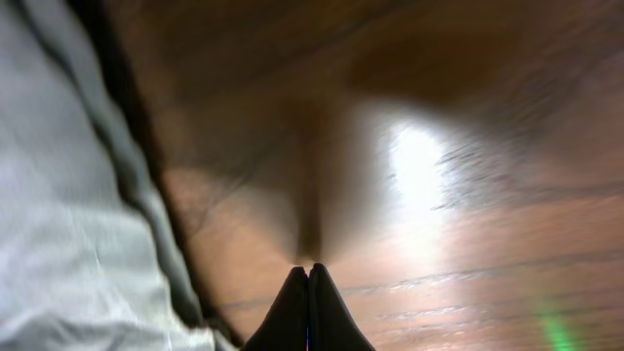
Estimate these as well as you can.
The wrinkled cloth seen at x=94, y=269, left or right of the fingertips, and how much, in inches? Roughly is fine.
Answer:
Maybe 3 in left.
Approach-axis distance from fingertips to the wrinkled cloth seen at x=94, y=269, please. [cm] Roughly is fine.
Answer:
Around 1 cm to go.
